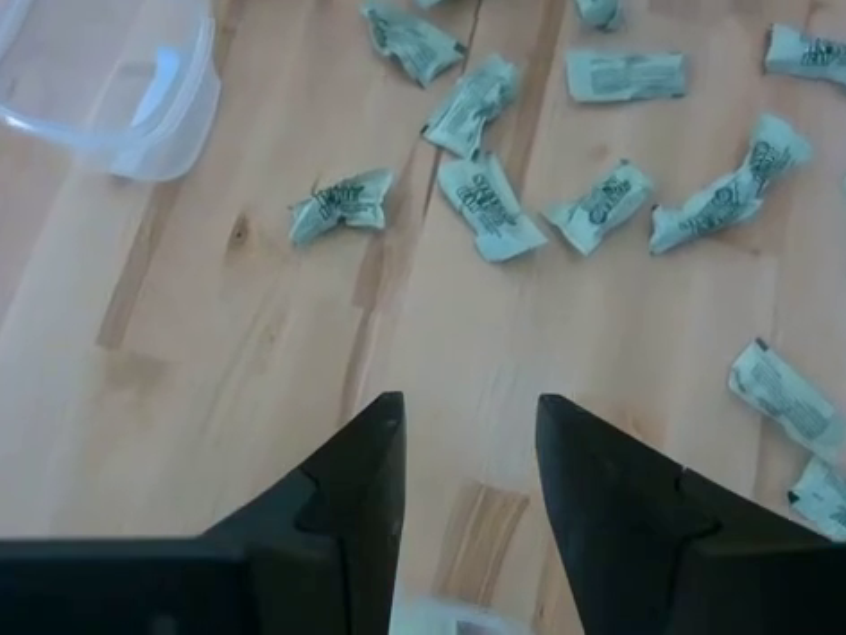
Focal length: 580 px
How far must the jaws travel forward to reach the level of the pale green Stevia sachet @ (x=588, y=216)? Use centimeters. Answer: 17.7cm
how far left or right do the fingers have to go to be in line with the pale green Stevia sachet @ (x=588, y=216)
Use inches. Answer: Right by 2.7in
